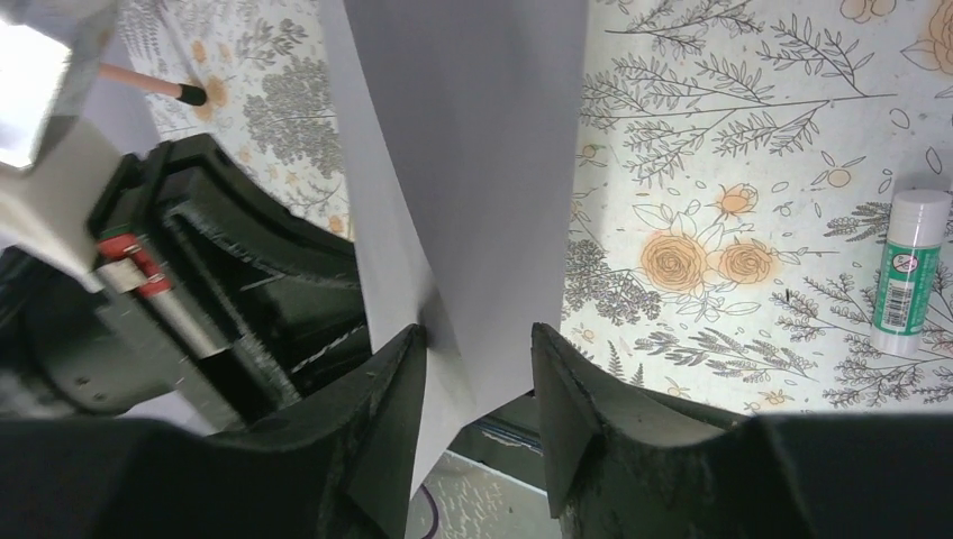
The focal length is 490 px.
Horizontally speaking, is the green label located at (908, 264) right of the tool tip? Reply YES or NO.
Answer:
YES
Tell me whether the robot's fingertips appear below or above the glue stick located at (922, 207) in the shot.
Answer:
below
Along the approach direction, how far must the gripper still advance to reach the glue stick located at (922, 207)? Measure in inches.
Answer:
3 in
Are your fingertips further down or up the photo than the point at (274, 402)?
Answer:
up
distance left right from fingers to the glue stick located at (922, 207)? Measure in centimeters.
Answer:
right by 20 cm
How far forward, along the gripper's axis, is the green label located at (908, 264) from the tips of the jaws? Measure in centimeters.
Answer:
7 cm
